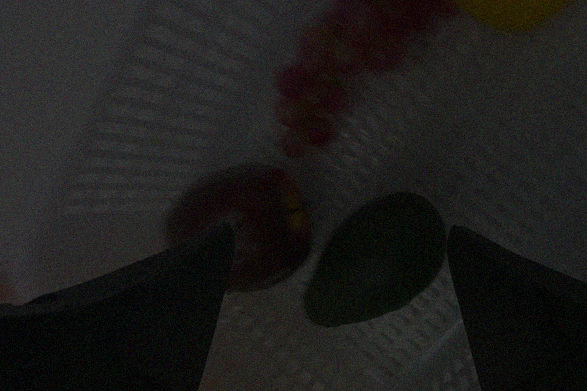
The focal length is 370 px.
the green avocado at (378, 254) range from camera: 18.8 cm
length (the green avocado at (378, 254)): 9.4 cm
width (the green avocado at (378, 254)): 5.4 cm
